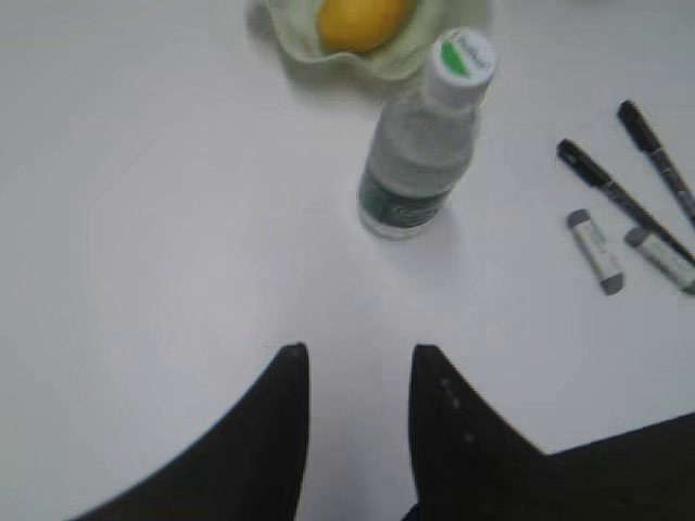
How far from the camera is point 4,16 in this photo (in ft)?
1.407

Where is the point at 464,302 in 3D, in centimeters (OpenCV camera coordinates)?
(8.2, 4.3, 37.6)

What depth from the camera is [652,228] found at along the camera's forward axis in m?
0.410

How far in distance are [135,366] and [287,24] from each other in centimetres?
28.2

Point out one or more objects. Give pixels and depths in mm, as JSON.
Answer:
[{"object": "bottle", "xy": [422, 152], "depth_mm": 284}]

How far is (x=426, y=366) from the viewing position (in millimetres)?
105

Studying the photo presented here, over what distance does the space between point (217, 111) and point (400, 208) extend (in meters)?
0.175

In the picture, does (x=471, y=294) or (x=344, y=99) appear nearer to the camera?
(x=471, y=294)

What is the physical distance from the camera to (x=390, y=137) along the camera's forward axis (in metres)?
0.287

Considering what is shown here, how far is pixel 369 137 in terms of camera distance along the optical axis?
417 millimetres

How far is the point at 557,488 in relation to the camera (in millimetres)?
68

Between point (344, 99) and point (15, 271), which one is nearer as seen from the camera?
point (15, 271)

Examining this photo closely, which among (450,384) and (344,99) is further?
(344,99)

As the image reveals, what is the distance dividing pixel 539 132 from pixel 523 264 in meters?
0.115

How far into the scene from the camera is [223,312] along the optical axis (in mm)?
358

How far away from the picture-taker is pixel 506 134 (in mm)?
429

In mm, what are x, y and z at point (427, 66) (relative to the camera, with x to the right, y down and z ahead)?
(36, -80, 244)

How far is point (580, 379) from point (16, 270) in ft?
1.259
